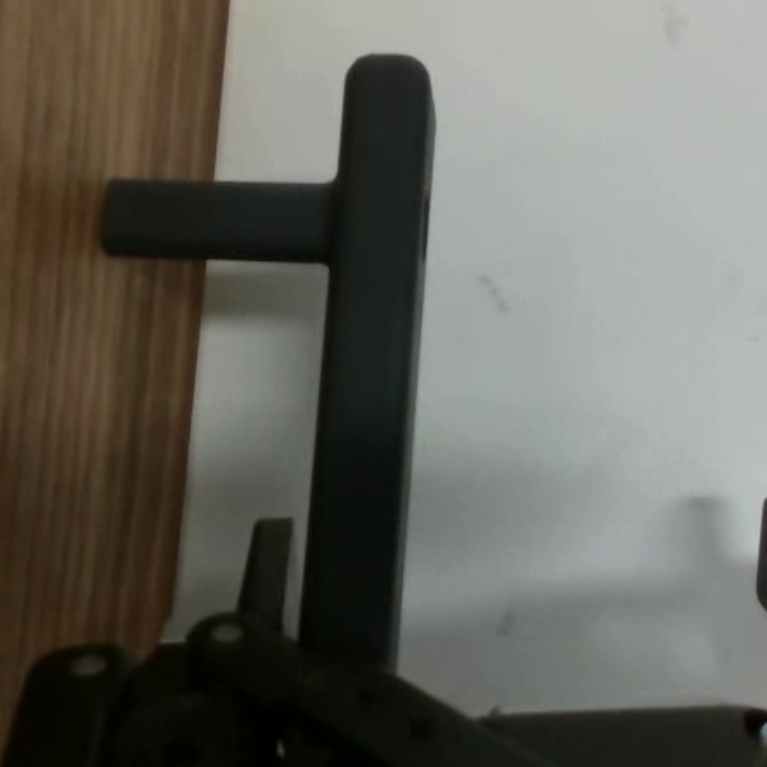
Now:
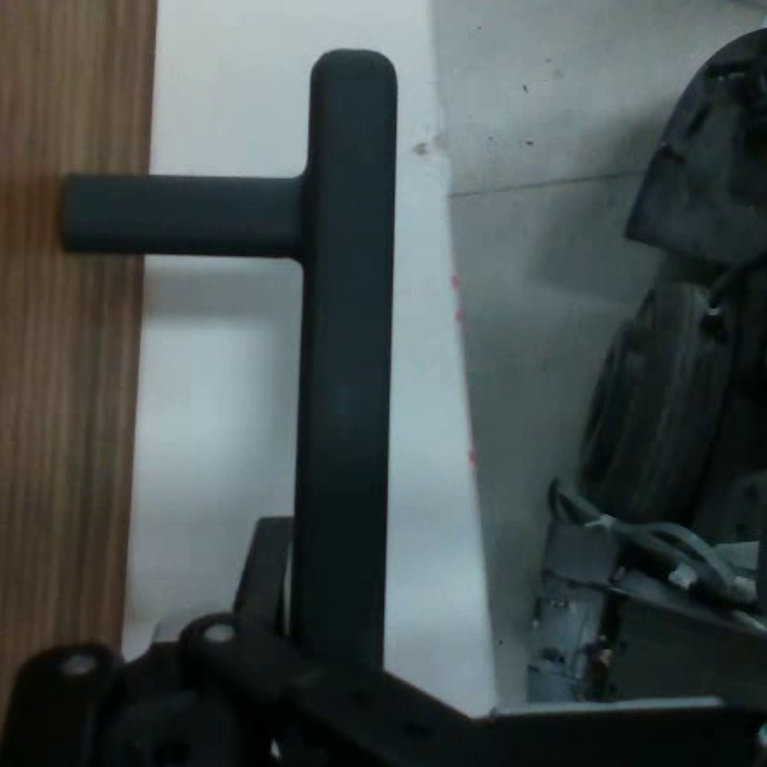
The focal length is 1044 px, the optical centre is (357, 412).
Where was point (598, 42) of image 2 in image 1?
out of view
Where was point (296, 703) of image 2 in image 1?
on the gripper
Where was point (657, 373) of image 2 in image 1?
out of view
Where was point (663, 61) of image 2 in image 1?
out of view
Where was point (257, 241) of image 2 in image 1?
moved
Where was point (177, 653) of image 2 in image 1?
on the gripper
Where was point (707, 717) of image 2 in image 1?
on the gripper
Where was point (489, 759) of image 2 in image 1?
on the gripper
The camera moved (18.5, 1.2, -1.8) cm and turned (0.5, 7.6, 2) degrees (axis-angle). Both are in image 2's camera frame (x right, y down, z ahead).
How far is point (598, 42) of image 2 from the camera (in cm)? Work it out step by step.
Same point in image 1: out of view, so can't triangulate
Estimated depth ~ 88.2 cm
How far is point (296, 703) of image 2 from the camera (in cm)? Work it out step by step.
Same point in image 1: it moves with the camera, so can't triangulate
Estimated depth ~ 11.3 cm
